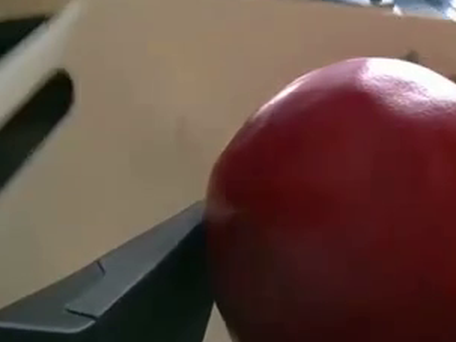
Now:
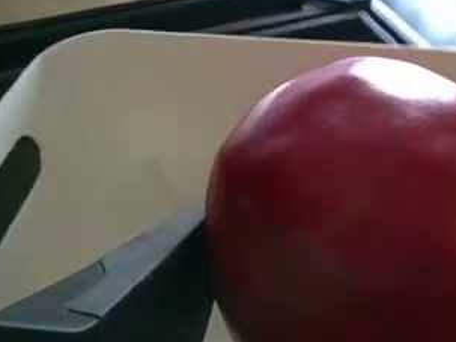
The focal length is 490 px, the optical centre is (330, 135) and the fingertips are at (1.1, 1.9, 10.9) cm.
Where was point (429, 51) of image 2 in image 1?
out of view
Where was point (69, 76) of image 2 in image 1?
[104, 26]
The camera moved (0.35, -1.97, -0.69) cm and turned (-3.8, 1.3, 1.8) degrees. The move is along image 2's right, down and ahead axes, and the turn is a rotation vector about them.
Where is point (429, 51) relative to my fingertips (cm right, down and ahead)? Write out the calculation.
Match in image 1: out of view, so can't triangulate
Depth ≈ 18.5 cm
Right of the camera = (x − centre x) × depth / focal length = (429 − 330) × 18.5 / 490 = 3.7 cm
Down from the camera = (y − centre y) × depth / focal length = (51 − 135) × 18.5 / 490 = -3.2 cm
From the fingertips = (right, down, depth) − fingertips = (3.7, -3.2, 18.5) − (1.1, 1.9, 10.9) = (2.6, -5.1, 7.6) cm
Between the fingers? no
